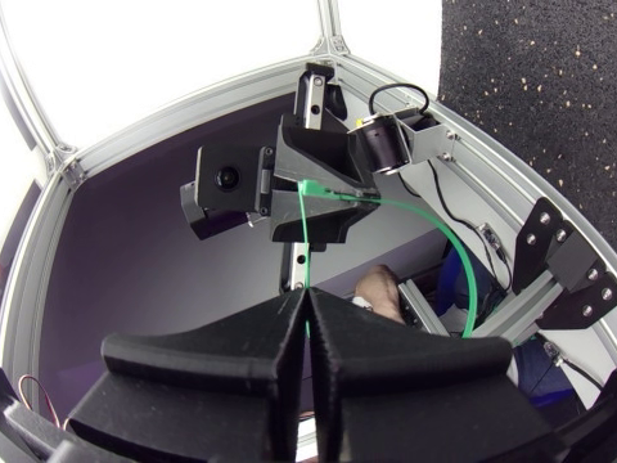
Input: Need depth of the point at x=305, y=251 from the camera. Measure in meters. Reply in plain English.
Output: Approximately 0.191 metres.
Input: is the point at x=104, y=297 more distant from the lens than the point at x=545, y=275
(Y/N)
Output: Y
Input: Which sits closer to the camera, the point at x=453, y=363 or the point at x=535, y=115, in this frame? Reply in plain English.
Output: The closer one is the point at x=453, y=363.
Input: At what distance from the camera does the point at x=115, y=256 appear (meters)? Reply in plain English.
Output: Somewhere near 1.372 metres.
Input: the point at x=152, y=299 further than 0.98 metres from cam
(Y/N)
Output: Y
Input: What is the direct line distance between the point at x=115, y=256 and the point at x=545, y=275 (meters)? Reply in plain English.
Output: Estimated: 1.751 metres.
